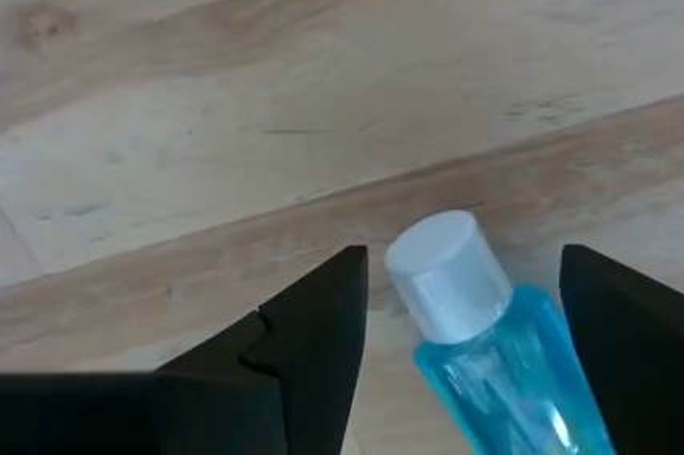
Query: camera to the white cap near (450,279) distance pls
Result: 11.6 centimeters
Query: sideways offset the white cap near (450,279) vs gripper
Result: 0.2 centimeters left
Query: As viewed from the wrist camera, by how much is the white cap near (450,279) above or below the gripper's line?
Result: 0.7 centimeters down
